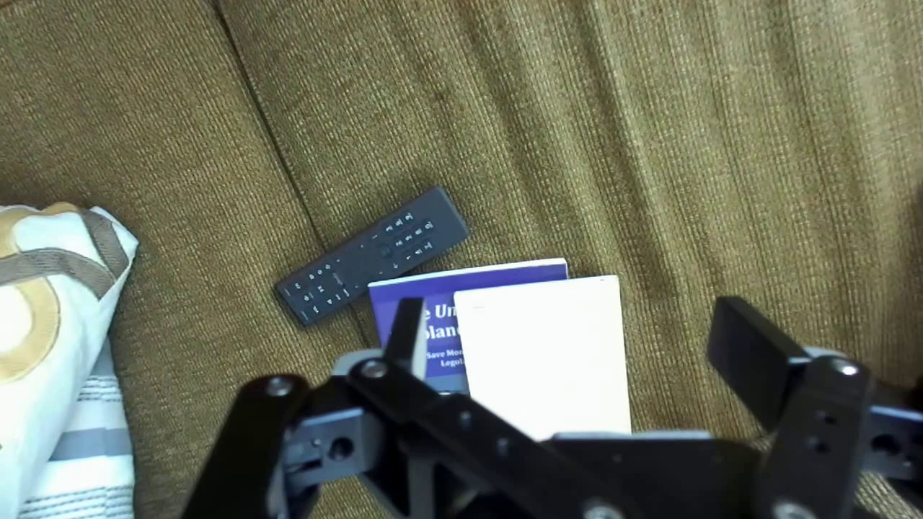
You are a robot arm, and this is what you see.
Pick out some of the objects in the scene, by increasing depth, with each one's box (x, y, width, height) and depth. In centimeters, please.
- black remote control: [276, 187, 193, 139], 40.3 cm
- white notepad: [454, 275, 177, 165], 42.1 cm
- striped cloth: [18, 340, 116, 179], 43.8 cm
- purple book: [368, 258, 200, 136], 43.8 cm

